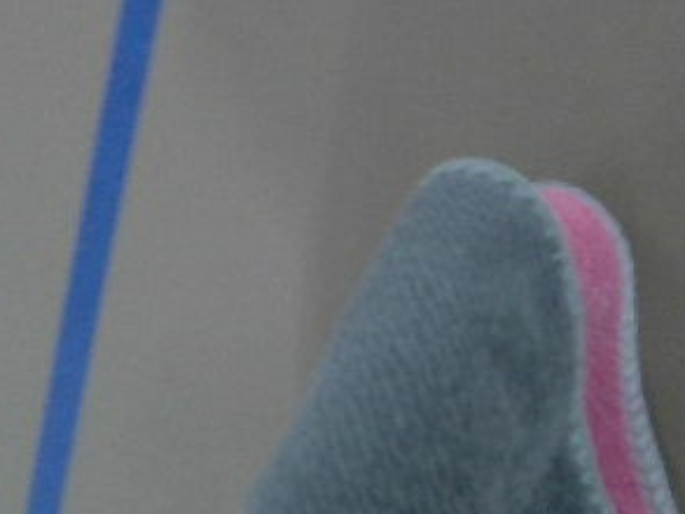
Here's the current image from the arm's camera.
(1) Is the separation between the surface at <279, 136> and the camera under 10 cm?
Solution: no
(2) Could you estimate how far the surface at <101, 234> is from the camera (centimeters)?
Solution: The depth at the surface at <101, 234> is 25.4 cm.
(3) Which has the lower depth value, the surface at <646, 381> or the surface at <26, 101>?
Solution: Looking at the surface at <646, 381> and the surface at <26, 101>, what sits nearer the lens is the surface at <646, 381>.
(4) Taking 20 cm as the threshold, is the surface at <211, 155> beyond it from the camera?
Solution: yes
